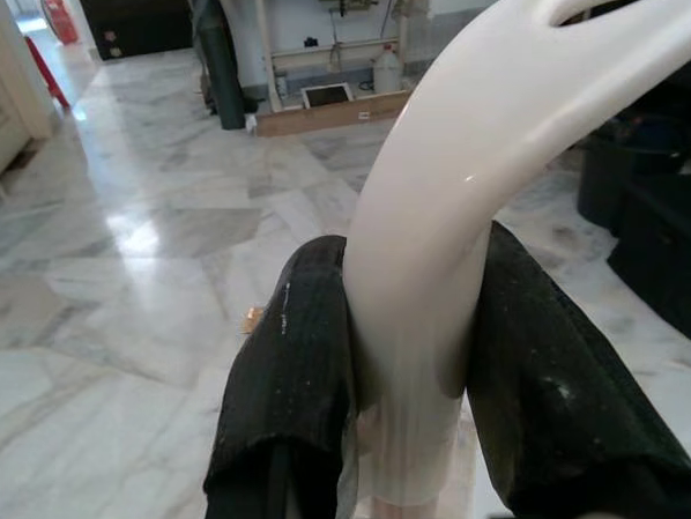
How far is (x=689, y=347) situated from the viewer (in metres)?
1.019

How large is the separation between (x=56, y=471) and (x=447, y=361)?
3.633 ft

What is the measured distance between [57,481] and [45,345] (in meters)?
0.406

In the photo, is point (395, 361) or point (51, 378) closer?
point (395, 361)

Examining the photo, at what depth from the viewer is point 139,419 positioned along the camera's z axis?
3.257ft

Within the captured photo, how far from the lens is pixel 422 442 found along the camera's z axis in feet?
0.285

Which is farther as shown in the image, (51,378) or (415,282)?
(51,378)

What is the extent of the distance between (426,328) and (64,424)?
116.6cm

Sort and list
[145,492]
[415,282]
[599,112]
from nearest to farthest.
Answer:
[415,282] < [599,112] < [145,492]

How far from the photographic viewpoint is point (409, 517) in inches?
4.09

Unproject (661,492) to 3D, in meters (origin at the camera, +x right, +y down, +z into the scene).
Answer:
(0.049, 0.036, 0.073)

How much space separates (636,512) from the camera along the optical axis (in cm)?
7.5

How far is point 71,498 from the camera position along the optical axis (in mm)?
882

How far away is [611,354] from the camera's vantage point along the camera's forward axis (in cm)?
6.7

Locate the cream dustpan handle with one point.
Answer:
[461,185]

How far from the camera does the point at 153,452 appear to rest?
0.933 m

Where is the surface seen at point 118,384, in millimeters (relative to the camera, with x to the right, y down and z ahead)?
(-518, 285, 1070)

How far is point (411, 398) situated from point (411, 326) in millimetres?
16
